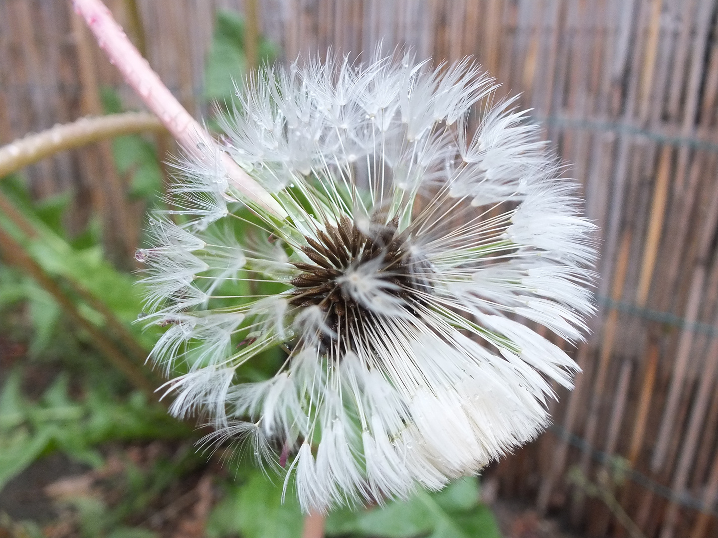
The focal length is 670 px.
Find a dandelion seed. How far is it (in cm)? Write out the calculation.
Location: (374, 277)
Opposite edges: (288, 481), (471, 65)
Apparent size = √((471 - 288)² + (481 - 65)²) = 454 px
Real size ≈ 4.6 cm
Depth = focal length × real size / apparent size = 670 × 4.6 / 454 = 6.8 cm
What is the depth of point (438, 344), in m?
0.066
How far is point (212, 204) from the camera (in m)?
0.066
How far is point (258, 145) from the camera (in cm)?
6.9
